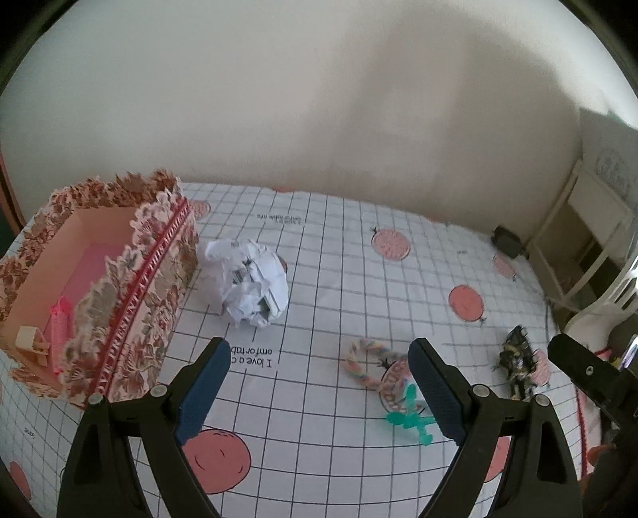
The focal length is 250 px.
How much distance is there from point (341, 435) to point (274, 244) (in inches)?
9.77

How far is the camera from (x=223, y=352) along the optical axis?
9.9cm

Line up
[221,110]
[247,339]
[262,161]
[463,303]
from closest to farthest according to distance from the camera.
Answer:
[247,339], [463,303], [221,110], [262,161]

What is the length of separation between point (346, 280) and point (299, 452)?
0.21 meters

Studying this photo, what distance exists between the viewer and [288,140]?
410 mm

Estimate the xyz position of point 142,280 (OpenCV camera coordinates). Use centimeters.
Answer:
(-14.5, 0.6, 16.5)

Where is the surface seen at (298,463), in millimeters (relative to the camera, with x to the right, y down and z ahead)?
(-16, 164, 163)

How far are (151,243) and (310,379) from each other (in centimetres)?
19.2

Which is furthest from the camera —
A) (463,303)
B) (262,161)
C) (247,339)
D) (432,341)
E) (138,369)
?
(262,161)

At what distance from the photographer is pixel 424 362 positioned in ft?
0.30

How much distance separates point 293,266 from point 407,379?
0.19 m

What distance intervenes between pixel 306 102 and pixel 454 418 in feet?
1.50

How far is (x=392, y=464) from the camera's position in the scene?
0.17 meters

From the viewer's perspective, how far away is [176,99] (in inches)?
13.11

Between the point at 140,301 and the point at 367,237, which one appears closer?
the point at 140,301

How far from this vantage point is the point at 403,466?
6.50 inches

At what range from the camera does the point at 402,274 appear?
327 millimetres

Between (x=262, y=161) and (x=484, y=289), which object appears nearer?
(x=484, y=289)

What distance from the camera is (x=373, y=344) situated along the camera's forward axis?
0.821ft

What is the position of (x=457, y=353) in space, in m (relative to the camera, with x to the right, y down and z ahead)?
(0.172, 0.099, 0.253)

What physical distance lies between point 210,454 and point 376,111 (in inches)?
20.62

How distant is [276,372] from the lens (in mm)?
218

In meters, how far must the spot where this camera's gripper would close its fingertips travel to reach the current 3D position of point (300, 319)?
0.13

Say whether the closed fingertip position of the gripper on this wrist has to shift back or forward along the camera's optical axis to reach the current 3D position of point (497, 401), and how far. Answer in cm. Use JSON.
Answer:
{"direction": "back", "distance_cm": 7.3}

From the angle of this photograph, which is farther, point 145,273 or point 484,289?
point 484,289

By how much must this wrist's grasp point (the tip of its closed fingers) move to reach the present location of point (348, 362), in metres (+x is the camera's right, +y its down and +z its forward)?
(0.031, 0.054, 0.098)

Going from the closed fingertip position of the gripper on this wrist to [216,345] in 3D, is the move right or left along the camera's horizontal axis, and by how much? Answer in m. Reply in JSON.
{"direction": "left", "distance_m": 0.043}
